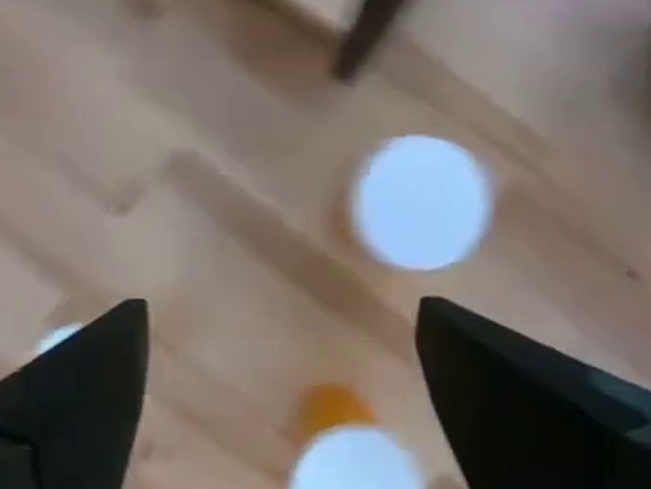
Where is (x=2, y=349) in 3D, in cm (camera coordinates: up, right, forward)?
(-4.9, -15.0, 24.1)

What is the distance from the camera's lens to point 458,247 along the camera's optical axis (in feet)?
0.633

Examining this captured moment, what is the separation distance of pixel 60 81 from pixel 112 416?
213mm

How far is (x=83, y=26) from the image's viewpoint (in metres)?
0.243

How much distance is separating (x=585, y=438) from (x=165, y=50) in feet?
0.767

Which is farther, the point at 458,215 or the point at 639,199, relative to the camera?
the point at 639,199

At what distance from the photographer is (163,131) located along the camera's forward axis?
247 millimetres

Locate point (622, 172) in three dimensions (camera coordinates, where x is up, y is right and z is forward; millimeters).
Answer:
(32, 129, 264)

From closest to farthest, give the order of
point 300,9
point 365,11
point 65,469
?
point 65,469 < point 365,11 < point 300,9

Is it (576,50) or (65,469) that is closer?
(65,469)

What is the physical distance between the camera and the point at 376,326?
0.256 m

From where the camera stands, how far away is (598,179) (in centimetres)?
26.3

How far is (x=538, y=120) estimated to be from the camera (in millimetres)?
261

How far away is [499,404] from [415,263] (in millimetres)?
109

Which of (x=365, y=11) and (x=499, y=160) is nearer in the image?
(x=365, y=11)

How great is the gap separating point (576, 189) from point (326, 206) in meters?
0.110

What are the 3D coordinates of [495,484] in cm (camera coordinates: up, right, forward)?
(-3.5, 2.4, 8.6)

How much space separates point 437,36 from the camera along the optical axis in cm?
25.7

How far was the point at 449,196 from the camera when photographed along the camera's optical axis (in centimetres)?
19.3

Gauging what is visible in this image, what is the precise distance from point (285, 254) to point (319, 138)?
5.5 cm

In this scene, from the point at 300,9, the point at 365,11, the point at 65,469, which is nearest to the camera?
the point at 65,469

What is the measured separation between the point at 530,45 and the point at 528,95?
0.073ft

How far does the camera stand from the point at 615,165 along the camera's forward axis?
264 millimetres
